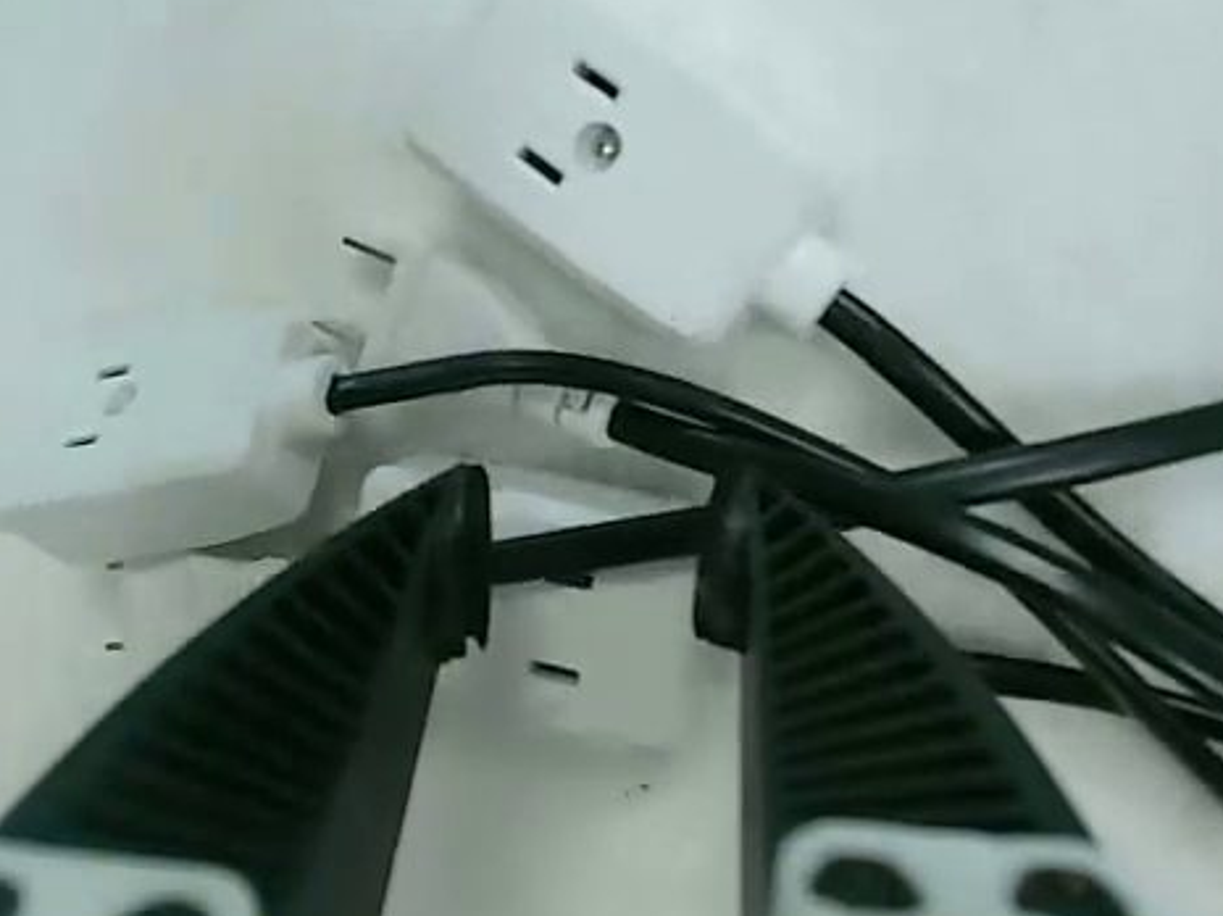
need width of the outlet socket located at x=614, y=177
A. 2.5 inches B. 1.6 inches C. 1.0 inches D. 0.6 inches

C

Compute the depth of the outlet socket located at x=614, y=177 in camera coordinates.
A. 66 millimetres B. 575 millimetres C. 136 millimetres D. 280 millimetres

C

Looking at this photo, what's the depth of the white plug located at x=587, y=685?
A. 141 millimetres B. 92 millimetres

A

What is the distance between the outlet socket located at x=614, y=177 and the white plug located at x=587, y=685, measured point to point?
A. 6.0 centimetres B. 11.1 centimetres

A

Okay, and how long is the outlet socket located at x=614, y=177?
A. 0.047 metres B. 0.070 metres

A

